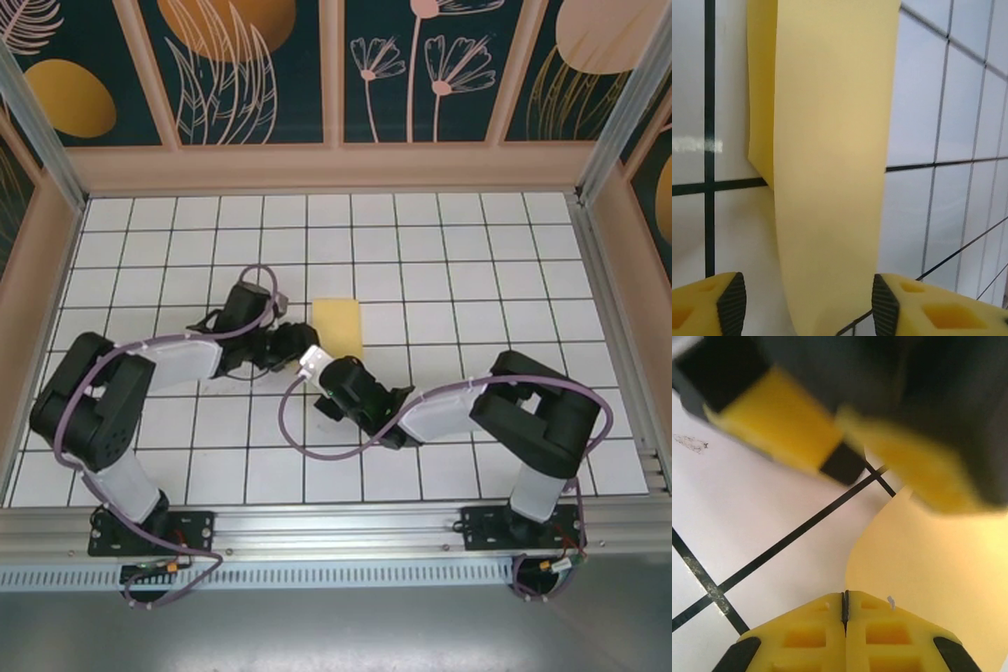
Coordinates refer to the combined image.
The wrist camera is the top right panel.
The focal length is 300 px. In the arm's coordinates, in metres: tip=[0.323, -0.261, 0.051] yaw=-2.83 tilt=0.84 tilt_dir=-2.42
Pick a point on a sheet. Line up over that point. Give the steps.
Sheet: pixel (833, 147)
Going straight down, the gripper lands at: (739, 251)
Error right in the picture ≈ 0.054 m
Error up in the picture ≈ 0.040 m
Picture right, in the arm's axes = (cos(yaw), sin(yaw)) = (cos(-2.83), sin(-2.83)) = (-0.952, -0.307)
Picture up, in the arm's axes = (-sin(yaw), cos(yaw)) = (0.307, -0.952)
Move = error right × picture right + error up × picture up = 0.054 × (-0.952, -0.307) + 0.040 × (0.307, -0.952) = (-0.039, -0.055) m
Target = tip + move = (0.323, -0.261) + (-0.039, -0.055) = (0.284, -0.316) m
Length of the move = √((-0.039)² + (-0.055)²) = 0.067 m
Already lined up (within 0.02 m)? 0.067 ≥ 0.02, so no
